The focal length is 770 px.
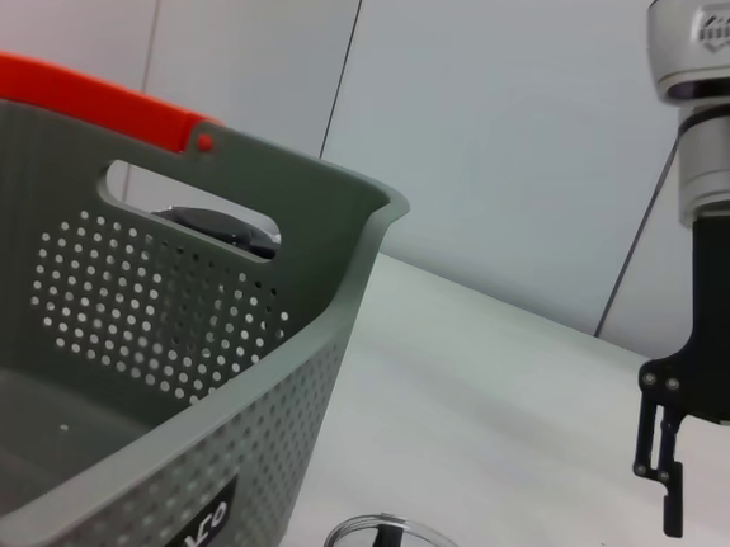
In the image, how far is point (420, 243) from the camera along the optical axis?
3.142 feet

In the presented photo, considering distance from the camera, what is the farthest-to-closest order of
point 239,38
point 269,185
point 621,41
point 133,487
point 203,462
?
point 621,41 → point 239,38 → point 269,185 → point 203,462 → point 133,487

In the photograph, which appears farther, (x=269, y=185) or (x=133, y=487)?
(x=269, y=185)

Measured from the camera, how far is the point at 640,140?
852 millimetres

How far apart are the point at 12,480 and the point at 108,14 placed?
0.317 m

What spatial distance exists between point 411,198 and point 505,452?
44.4cm

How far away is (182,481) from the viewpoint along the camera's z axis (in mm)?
217

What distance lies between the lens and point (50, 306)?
1.488 feet

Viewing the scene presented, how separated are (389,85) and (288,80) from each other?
0.498ft

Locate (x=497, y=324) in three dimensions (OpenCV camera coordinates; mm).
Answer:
(141, 54, 826)

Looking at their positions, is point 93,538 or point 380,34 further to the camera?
point 380,34

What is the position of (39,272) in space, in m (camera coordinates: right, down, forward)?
(-0.187, -0.001, 0.449)

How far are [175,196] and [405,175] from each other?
331 millimetres

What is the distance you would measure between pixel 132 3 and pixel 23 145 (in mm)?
174

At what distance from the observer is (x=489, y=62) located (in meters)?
0.882

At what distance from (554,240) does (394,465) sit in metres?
0.475

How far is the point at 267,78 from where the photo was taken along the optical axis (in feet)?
2.546

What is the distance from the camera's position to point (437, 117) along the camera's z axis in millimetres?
915

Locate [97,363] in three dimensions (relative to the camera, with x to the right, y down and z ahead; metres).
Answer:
(-0.156, 0.053, 0.454)

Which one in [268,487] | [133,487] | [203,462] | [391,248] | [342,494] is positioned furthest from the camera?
[391,248]

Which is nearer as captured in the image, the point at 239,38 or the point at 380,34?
the point at 239,38

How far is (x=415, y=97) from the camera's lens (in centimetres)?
91.8

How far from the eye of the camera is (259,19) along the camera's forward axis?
0.723 metres
